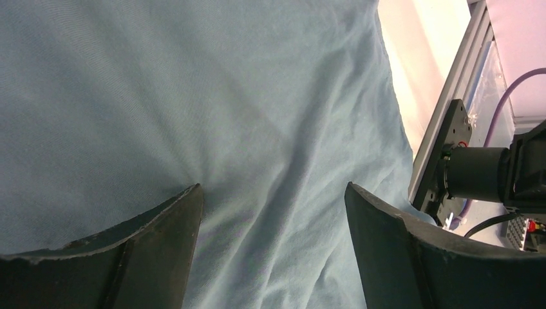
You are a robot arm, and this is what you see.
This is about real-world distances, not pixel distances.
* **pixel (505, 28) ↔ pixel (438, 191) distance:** 35 cm
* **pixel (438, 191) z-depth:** 33 cm
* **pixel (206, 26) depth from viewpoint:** 15 cm
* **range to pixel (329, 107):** 21 cm
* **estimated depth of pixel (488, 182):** 29 cm
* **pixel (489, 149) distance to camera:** 31 cm
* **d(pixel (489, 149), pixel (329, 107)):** 22 cm
